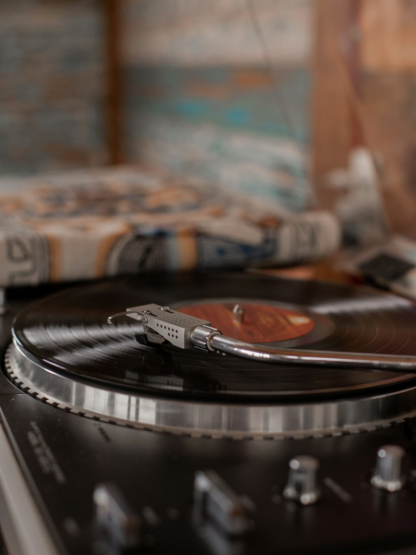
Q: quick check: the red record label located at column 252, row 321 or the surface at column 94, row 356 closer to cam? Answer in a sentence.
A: Comparing the red record label located at column 252, row 321 with the surface at column 94, row 356, the nearer to the camera is the surface at column 94, row 356.
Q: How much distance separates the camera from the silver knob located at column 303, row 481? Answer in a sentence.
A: The z-distance from the camera to the silver knob located at column 303, row 481 is 44.1 centimeters.
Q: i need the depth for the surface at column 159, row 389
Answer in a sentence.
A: Relative to the camera, the surface at column 159, row 389 sits at a depth of 51.3 centimeters.
